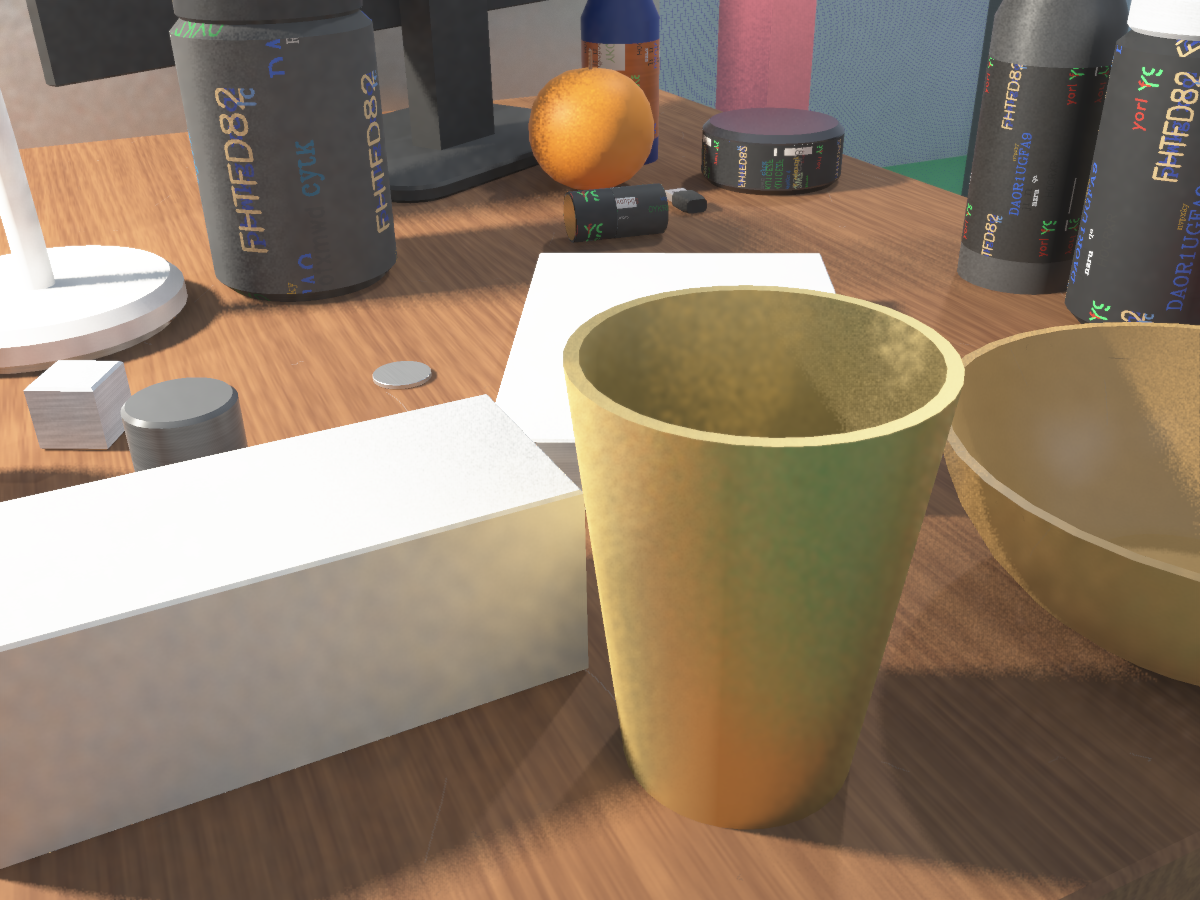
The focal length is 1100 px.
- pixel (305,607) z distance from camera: 22.8 cm.
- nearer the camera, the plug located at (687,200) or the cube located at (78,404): The cube.
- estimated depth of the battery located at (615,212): 56.1 cm.
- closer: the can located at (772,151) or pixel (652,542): Pixel (652,542).
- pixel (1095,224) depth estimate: 44.0 cm.
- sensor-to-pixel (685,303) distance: 23.4 cm.
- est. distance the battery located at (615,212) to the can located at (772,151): 12.4 cm.
